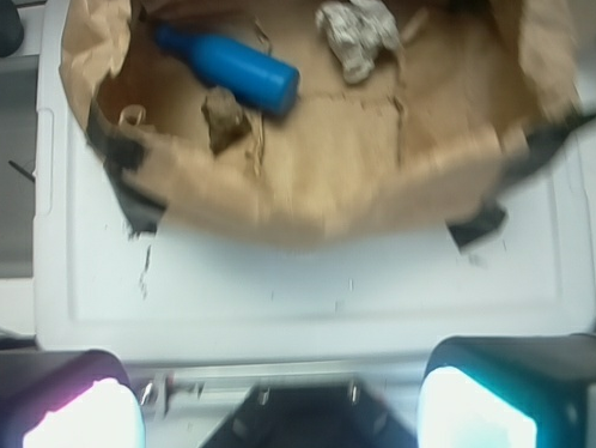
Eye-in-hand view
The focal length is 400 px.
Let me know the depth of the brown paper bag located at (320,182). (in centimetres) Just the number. 28.4
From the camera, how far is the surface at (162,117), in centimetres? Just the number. 28.2
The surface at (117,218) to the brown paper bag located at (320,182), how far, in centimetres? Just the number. 16.8
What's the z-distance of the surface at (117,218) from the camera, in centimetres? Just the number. 31.4
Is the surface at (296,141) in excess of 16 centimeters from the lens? yes
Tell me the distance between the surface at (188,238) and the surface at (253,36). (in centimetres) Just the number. 16.4
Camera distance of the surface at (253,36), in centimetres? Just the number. 29.6
